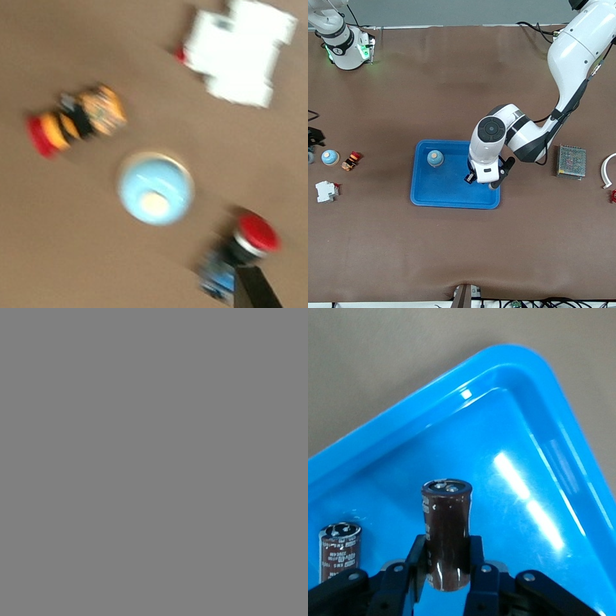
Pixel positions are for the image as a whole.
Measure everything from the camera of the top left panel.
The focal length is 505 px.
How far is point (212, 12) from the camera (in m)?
0.408
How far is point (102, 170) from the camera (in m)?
0.458
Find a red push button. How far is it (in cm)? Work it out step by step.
Position in the image: (239, 253)
Edge pixels: (206, 290), (266, 220)
Apparent size = √((266 - 206)² + (290 - 220)²) = 92 px
Actual size ≈ 8.0 cm
Depth = focal length · actual size / apparent size = 505 · 8.0 / 92 = 43.9 cm
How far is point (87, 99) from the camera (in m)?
0.414
